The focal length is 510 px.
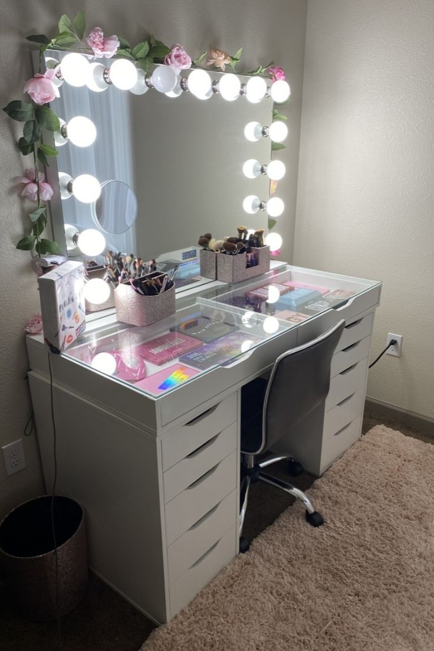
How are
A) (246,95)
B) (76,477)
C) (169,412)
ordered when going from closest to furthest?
(169,412) → (76,477) → (246,95)

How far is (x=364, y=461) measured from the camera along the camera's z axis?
2.09m

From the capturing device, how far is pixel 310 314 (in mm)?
1739

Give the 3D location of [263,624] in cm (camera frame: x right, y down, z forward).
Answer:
(13, 83, 143)

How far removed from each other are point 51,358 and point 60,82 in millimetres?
758

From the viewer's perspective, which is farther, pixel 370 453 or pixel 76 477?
pixel 370 453

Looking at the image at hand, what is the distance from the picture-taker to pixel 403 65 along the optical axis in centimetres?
207

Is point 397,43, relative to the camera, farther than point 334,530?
Yes

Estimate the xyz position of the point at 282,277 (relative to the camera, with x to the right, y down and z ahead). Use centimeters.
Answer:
(27, -20, 211)

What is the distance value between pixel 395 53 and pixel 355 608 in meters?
2.03

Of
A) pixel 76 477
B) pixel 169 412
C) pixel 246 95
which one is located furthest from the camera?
pixel 246 95

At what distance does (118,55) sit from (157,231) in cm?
56

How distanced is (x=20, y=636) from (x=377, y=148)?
2.20 m

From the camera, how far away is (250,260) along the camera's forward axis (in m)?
2.04

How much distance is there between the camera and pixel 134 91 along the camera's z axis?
63.7 inches

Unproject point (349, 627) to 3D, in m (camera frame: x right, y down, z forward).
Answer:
(0.37, 0.84, 1.42)

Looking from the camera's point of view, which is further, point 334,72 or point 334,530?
point 334,72

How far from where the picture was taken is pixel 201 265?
79.0 inches

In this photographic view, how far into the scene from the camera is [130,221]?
1.70m

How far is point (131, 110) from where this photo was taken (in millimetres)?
1632

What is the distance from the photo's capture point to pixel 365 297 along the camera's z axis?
6.38ft

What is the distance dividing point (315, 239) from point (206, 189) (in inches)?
29.7

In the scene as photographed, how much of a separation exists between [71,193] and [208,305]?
58 centimetres
